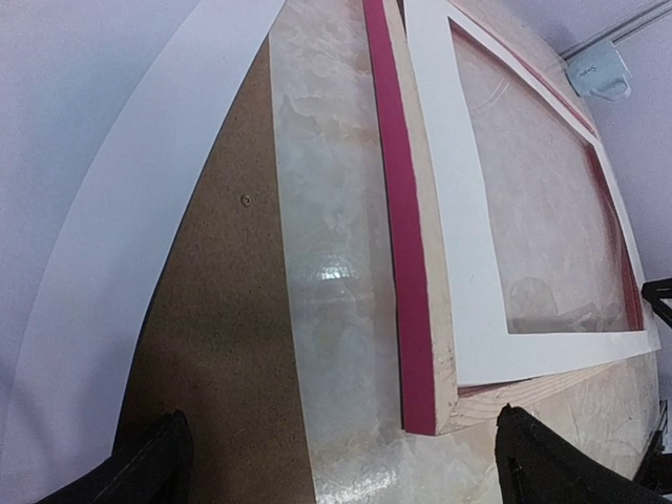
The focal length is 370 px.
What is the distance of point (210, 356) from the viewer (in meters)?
0.110

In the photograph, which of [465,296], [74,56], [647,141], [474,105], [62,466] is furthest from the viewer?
[647,141]

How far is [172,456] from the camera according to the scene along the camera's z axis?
8.2 cm

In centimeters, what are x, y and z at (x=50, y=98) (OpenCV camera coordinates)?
(-10.3, -5.6, 9.8)

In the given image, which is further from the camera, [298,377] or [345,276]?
[345,276]

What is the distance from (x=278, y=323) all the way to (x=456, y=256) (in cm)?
9.5

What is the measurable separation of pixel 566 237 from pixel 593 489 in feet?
0.978

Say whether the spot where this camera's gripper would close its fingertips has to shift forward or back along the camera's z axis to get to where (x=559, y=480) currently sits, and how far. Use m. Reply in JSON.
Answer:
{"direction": "back", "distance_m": 0.036}

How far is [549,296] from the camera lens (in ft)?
0.809

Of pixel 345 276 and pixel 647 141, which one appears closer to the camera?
pixel 345 276

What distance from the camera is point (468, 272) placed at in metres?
0.177

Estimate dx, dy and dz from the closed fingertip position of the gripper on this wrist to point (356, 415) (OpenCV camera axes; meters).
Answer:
(0.006, 0.013, 0.042)

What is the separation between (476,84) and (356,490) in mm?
298

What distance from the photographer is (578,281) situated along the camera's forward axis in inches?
11.31

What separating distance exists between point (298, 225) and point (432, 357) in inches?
2.95

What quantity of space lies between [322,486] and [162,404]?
0.067m

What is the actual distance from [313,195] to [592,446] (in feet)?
1.071

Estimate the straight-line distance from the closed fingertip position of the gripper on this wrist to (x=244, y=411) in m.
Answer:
0.035

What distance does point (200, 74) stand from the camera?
134 mm

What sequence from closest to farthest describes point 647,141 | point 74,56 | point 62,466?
1. point 62,466
2. point 74,56
3. point 647,141

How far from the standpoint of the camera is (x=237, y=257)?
0.125 meters

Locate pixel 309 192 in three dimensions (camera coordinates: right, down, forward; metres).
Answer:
(-0.012, -0.025, 0.153)

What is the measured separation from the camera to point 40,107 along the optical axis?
0.312 ft

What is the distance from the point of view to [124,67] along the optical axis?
11.6 centimetres

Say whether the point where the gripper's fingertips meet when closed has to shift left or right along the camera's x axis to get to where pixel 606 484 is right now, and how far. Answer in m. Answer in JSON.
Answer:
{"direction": "right", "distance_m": 0.051}

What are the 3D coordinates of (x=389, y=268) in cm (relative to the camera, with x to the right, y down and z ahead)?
(2.3, 0.7, 16.6)
